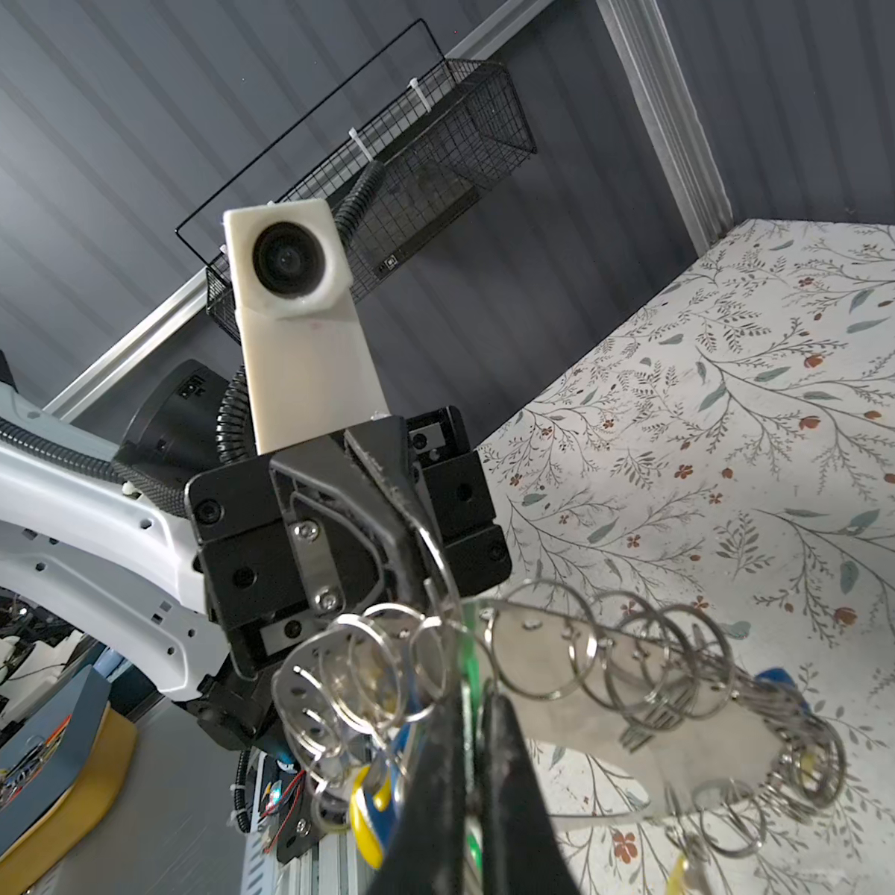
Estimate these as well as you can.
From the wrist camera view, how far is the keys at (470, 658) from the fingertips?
Approx. 11 mm.
